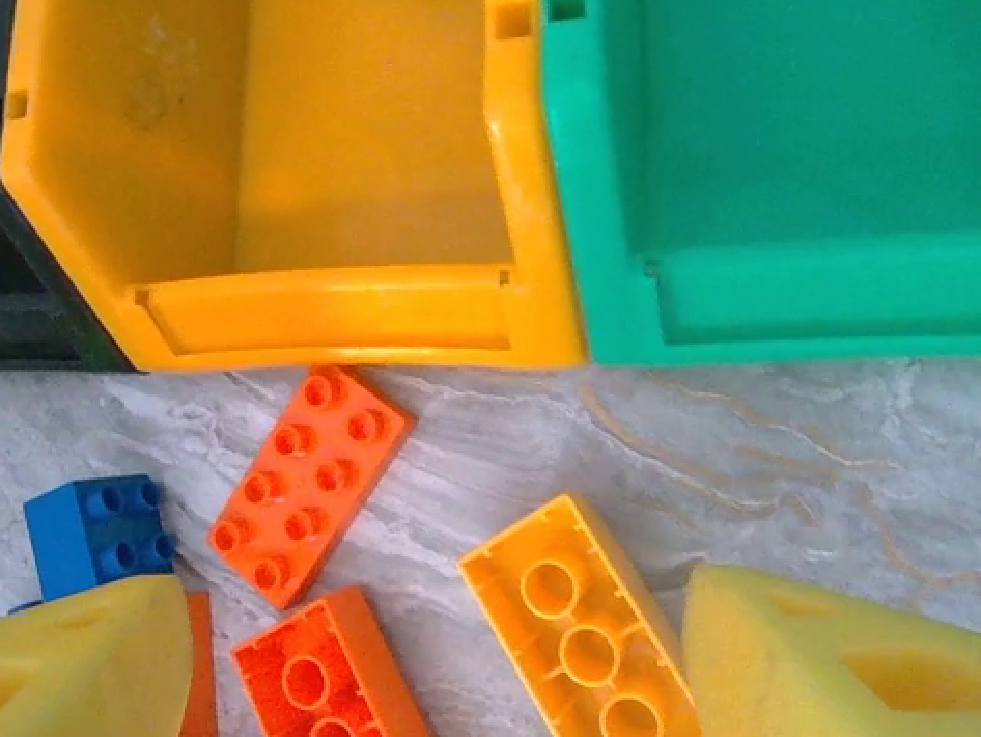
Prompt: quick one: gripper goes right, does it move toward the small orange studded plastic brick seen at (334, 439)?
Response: no

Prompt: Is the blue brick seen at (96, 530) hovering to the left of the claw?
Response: yes

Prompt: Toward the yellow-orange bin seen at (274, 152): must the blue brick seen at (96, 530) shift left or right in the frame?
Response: right

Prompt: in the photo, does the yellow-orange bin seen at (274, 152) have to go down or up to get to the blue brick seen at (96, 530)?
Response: down

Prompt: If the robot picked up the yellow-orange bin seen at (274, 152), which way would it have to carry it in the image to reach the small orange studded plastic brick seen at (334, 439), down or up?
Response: down

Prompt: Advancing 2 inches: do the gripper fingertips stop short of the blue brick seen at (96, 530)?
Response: yes

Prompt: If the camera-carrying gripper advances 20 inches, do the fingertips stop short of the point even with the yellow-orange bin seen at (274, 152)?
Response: no

